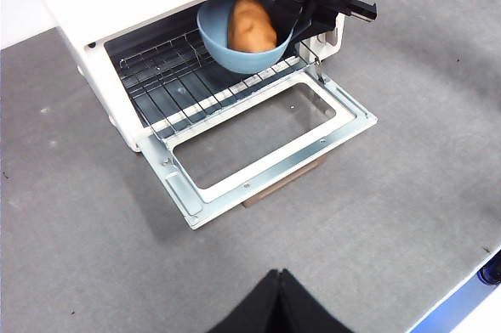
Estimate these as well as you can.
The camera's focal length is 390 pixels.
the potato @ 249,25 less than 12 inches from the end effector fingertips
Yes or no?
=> no
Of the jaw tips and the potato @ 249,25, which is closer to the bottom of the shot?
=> the jaw tips
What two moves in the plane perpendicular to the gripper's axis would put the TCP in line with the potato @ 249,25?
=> left 1.4 inches and up 4.4 inches
